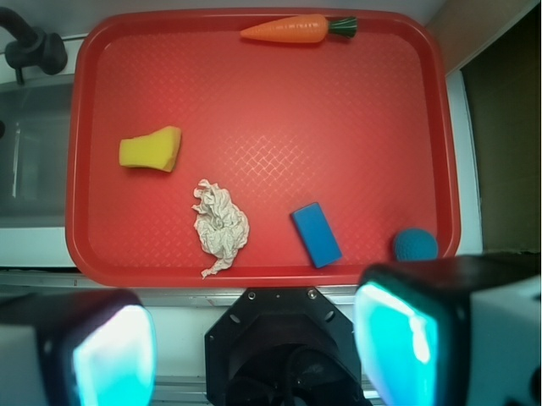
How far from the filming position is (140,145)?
0.267m

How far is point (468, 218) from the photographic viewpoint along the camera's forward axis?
289 mm

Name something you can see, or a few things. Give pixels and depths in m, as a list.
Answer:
- toy carrot (293, 30): 0.284 m
- sponge (150, 150): 0.267 m
- blue knitted ball (413, 245): 0.267 m
- blue block (315, 234): 0.276 m

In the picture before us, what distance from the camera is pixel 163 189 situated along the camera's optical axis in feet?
0.952

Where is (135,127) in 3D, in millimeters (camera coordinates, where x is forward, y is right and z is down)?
(296, -131, -86)

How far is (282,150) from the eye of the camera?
0.292 meters

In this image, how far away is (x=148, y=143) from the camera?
26.7cm

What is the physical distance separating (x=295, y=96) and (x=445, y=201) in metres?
0.191

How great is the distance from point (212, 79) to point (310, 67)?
108 mm

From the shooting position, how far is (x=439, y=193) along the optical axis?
0.936 feet

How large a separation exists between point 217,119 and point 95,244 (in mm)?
184

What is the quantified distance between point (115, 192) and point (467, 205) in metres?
0.379

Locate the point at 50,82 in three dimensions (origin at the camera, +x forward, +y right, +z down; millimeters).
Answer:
(306, -243, -146)

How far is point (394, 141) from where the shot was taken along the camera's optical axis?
292mm

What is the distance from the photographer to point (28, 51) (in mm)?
268
